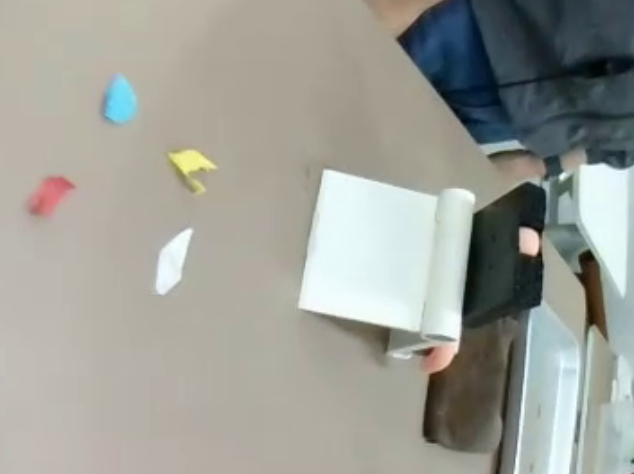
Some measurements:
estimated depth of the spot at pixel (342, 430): 47 cm
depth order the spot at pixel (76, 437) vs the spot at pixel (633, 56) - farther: the spot at pixel (633, 56)
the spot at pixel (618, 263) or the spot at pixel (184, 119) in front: the spot at pixel (184, 119)
